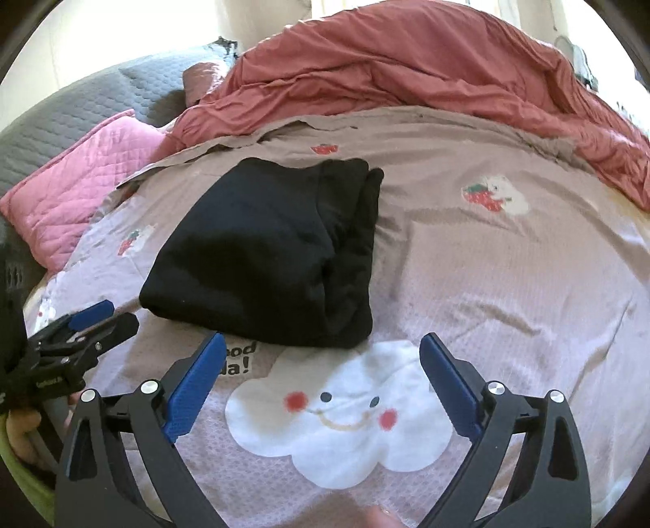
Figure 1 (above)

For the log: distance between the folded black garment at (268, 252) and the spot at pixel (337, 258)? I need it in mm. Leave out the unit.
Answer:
52
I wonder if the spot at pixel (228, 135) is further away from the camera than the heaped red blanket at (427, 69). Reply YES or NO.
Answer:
YES.
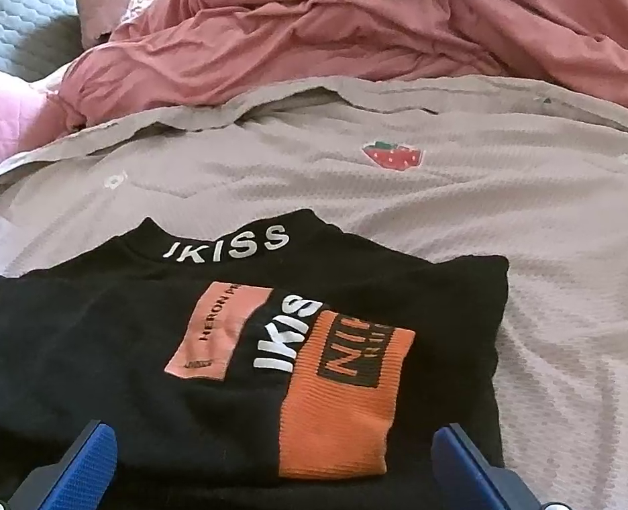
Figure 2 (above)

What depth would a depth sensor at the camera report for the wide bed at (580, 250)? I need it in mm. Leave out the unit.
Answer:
255
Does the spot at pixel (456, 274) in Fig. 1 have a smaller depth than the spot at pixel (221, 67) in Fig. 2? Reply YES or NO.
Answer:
YES.
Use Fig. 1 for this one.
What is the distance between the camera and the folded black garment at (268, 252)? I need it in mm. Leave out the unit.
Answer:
173
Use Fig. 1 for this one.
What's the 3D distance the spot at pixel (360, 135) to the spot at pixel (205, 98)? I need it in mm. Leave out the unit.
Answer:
727
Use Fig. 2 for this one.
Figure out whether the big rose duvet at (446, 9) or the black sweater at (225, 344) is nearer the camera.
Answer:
black sweater
